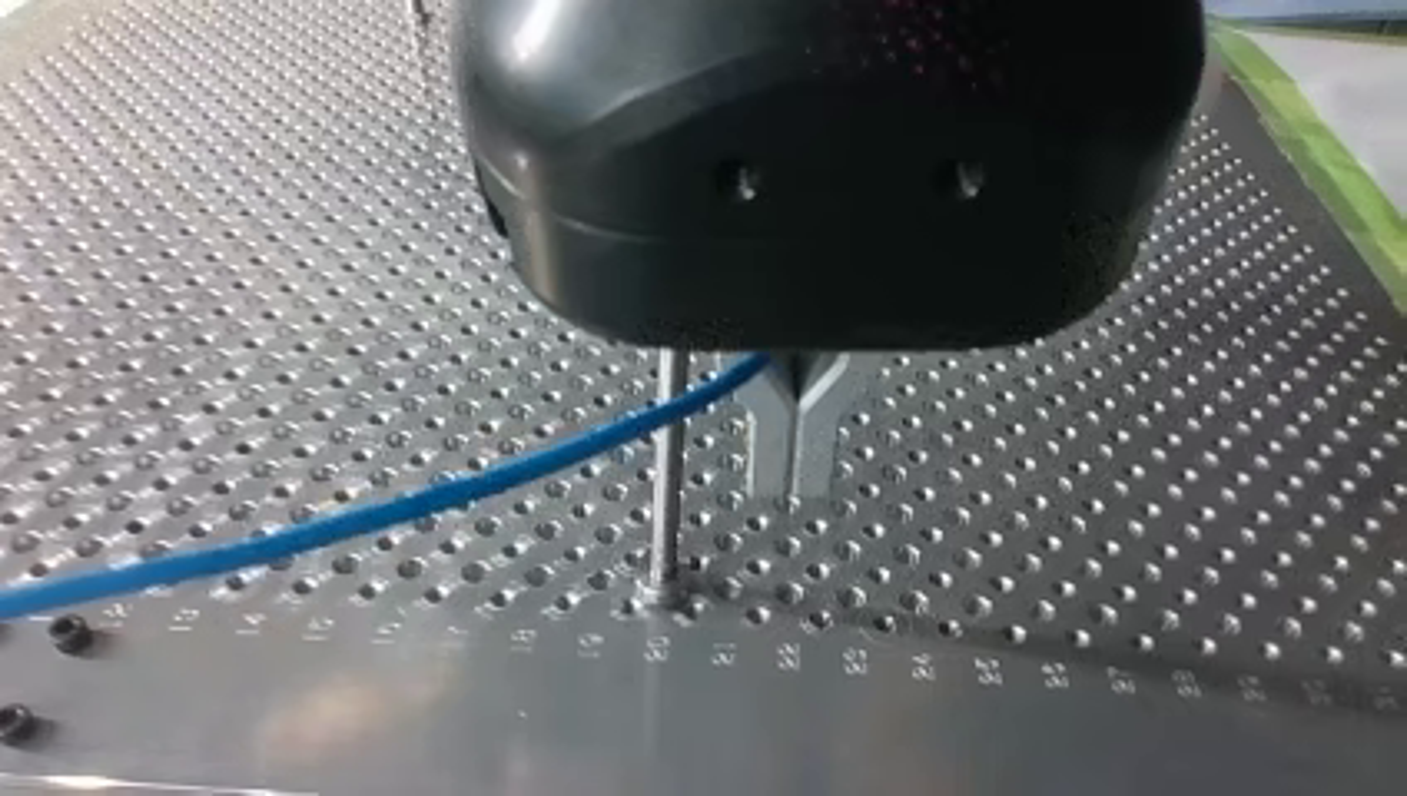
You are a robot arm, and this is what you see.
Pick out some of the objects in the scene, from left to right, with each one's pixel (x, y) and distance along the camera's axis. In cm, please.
1. black screw: [18, 724], 26.6 cm
2. black screw: [71, 635], 28.5 cm
3. metal rod: [671, 379], 26.2 cm
4. green tape: [1372, 223], 54.2 cm

